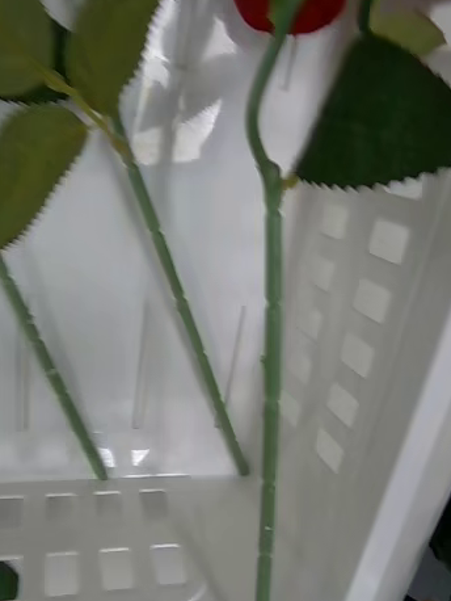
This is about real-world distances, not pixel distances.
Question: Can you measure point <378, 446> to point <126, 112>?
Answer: 7.0 inches

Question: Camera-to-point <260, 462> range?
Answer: 12.0 inches

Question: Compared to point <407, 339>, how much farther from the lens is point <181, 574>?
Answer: 1.6 inches

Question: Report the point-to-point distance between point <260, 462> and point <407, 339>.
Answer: 5.5 inches

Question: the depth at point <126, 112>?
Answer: 8.9 inches

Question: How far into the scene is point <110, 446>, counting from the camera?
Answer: 10.9 inches

